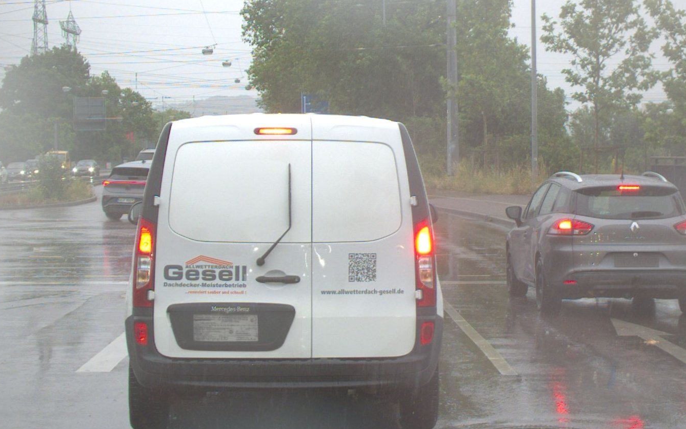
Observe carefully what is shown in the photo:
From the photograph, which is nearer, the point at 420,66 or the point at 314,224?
the point at 314,224

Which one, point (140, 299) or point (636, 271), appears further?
point (636, 271)

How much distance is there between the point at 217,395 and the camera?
9379mm

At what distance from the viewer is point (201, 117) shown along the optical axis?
9.42 metres

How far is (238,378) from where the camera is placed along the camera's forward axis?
30.8ft

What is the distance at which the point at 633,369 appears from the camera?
1741 cm

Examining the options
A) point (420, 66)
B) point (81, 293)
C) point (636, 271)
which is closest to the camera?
point (81, 293)

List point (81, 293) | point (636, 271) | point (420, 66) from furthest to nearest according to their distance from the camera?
point (420, 66) → point (636, 271) → point (81, 293)

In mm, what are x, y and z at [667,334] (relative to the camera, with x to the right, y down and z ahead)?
(3205, 1180, 17326)

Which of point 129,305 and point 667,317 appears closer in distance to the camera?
point 129,305

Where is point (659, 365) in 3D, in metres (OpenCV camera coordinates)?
(3.14, 1.48, 17.41)

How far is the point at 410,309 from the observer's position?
9.46 metres

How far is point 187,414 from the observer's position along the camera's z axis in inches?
371

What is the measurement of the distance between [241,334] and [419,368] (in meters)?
0.97

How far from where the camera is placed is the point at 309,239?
9.40 meters

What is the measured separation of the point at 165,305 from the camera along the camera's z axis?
30.9 feet

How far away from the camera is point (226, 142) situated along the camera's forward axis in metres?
9.48

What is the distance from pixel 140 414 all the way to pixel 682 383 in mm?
8938

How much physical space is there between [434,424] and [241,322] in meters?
1.18

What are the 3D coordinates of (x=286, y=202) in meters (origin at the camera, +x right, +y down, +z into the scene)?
(-0.30, -0.06, 9.38)

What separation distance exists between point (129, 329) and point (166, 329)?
0.65 ft

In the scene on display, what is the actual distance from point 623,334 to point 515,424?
7533mm

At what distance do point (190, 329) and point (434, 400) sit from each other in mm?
1362
